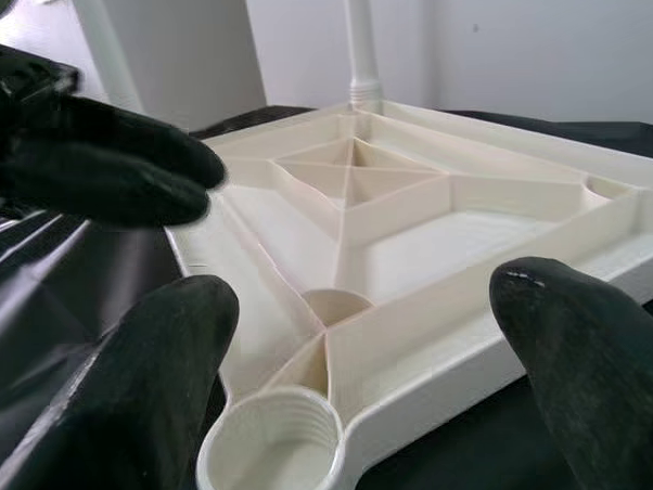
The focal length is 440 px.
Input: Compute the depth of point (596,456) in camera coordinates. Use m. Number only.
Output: 0.067
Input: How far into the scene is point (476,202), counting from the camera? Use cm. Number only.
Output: 35.8
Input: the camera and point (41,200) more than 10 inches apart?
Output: nope
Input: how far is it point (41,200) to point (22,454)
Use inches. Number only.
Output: 4.3
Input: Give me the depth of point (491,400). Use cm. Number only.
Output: 18.9
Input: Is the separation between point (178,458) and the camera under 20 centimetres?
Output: yep
